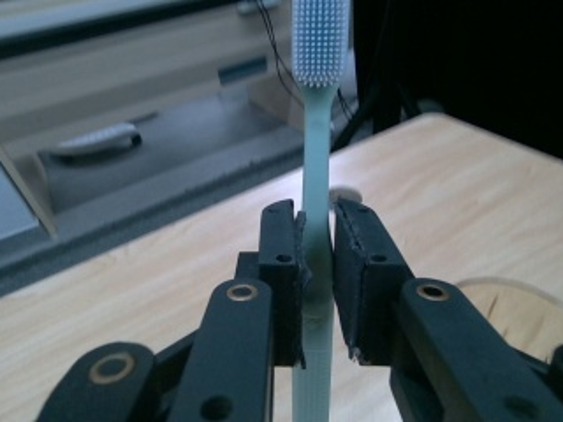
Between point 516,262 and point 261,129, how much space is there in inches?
72.88

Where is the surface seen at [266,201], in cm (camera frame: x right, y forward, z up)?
(-1.8, 46.7, 1.2)

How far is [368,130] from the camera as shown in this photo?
1.667m

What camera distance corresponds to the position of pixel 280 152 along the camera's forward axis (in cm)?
189.5

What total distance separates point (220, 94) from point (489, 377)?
8.724 ft

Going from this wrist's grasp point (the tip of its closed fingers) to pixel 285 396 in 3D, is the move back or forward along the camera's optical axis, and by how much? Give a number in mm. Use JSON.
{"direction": "forward", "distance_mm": 165}

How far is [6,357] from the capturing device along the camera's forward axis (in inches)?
12.91

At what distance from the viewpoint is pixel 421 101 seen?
1.638 m

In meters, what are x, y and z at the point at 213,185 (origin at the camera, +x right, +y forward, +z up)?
(-0.307, 1.726, 0.115)

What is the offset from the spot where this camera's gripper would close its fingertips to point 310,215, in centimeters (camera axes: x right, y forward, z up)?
(0.0, 0.0, 0.6)

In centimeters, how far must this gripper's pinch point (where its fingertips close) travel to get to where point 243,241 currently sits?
30.7

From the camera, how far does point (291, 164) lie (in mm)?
1792

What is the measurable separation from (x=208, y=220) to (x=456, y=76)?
54.03 inches

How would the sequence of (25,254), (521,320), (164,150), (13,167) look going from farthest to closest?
(164,150), (25,254), (13,167), (521,320)

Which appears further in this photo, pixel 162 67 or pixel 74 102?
pixel 162 67

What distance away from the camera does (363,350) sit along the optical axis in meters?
0.083

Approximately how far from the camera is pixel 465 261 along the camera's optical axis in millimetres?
363

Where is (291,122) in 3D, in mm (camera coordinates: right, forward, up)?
(52, 2075, 482)

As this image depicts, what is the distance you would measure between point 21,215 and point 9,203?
6.6cm

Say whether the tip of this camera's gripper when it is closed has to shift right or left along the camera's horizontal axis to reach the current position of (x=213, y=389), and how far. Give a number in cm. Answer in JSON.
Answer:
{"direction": "left", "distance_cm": 1.7}

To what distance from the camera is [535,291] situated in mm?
209

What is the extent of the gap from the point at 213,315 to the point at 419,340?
0.035 meters

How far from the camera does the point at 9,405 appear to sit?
0.293m

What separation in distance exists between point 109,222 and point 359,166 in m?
1.357

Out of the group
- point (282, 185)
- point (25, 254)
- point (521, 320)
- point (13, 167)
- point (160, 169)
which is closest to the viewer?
point (521, 320)

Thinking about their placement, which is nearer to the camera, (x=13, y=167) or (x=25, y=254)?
(x=13, y=167)

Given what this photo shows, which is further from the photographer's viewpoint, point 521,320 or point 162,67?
point 162,67
